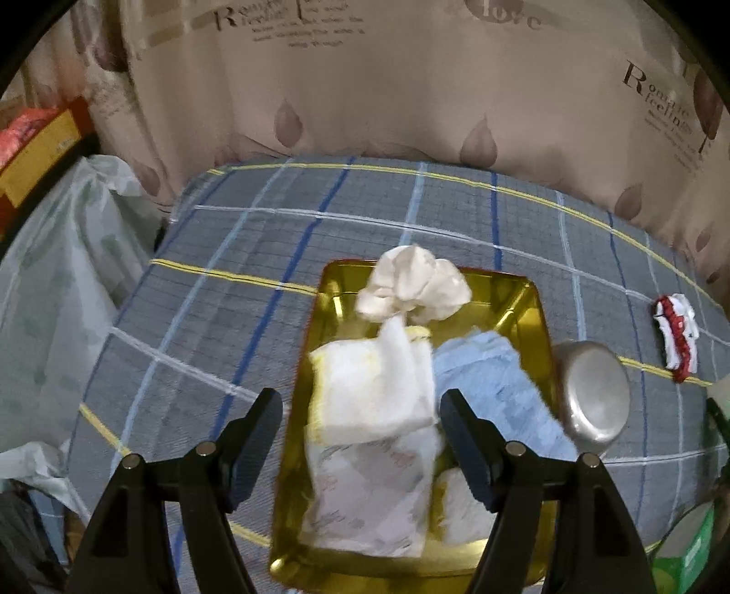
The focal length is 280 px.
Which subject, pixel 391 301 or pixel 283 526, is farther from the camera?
pixel 391 301

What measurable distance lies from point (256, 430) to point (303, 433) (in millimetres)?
93

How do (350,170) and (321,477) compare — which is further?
(350,170)

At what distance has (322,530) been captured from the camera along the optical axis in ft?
0.491

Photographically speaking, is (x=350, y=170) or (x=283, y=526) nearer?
(x=283, y=526)

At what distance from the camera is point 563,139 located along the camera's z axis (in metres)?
0.246

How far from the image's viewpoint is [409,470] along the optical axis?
0.494ft

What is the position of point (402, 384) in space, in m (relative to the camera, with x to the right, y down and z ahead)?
(0.023, 0.037, 0.145)

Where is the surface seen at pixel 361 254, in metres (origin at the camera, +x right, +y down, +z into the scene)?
(0.001, -0.062, 0.283)

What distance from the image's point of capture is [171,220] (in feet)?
1.287

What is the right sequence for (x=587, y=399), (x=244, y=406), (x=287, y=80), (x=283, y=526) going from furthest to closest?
(x=287, y=80) → (x=244, y=406) → (x=587, y=399) → (x=283, y=526)

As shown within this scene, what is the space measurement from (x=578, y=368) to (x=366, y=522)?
0.629ft

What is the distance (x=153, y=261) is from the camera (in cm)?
30.7

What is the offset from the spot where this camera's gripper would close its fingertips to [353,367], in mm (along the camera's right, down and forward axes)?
(-4, -4, 35)

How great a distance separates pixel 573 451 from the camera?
0.366 feet

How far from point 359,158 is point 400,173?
7.5 cm

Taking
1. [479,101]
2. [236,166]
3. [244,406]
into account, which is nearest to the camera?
[244,406]

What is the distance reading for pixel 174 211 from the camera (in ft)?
1.288

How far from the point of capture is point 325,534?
150 millimetres

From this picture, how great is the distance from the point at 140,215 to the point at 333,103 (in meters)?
0.628

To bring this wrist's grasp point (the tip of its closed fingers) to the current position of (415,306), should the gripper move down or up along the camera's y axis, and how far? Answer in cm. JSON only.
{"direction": "up", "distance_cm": 4.1}

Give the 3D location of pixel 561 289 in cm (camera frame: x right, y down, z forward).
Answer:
(22.4, -2.8, 25.2)

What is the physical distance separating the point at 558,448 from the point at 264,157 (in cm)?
53.6

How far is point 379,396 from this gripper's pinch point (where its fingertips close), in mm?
27

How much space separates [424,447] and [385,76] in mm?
392

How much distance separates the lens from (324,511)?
0.149 metres

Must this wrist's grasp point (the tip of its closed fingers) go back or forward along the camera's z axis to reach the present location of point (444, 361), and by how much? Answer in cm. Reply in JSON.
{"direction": "forward", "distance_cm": 2.7}
